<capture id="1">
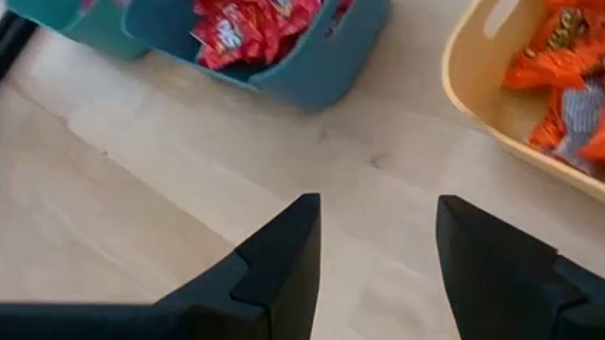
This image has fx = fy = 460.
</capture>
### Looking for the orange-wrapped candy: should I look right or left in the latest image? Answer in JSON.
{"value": "right"}

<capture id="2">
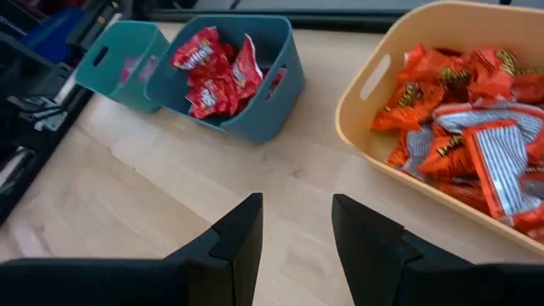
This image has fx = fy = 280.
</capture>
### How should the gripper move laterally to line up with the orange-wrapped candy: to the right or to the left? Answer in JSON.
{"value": "right"}

